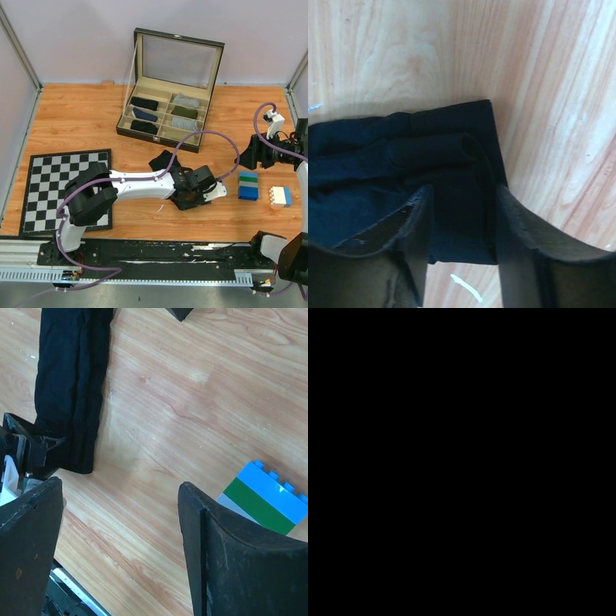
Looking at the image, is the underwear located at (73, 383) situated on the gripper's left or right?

left

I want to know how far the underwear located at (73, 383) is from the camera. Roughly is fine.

The camera is 37 centimeters from the underwear located at (73, 383).

